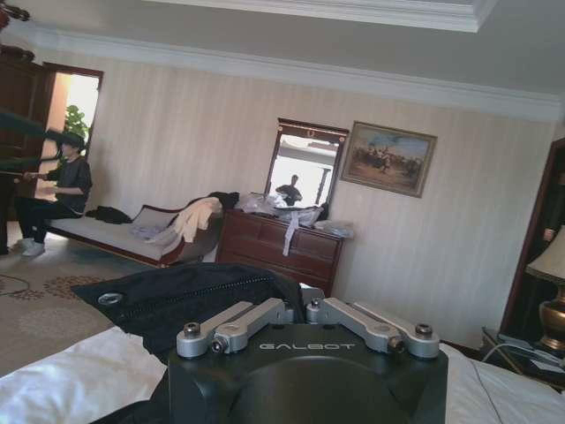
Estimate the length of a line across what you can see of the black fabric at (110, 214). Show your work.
Actual size ≈ 44.4 cm
Endpoints: (94, 210), (131, 221)
Size in the image = √((131 - 94)² + (221 - 210)²) = 39 px
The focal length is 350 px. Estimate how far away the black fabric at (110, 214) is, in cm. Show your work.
Depth = focal length × actual size / size in the image = 350 × 44.4 / 39 = 398.5 cm
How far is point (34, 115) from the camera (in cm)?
439.5
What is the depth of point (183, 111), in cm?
402.6
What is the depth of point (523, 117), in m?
3.166
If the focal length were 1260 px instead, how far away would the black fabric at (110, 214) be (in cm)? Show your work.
Depth = focal length × actual size / size in the image = 1260 × 44.4 / 39 = 1434.5 cm
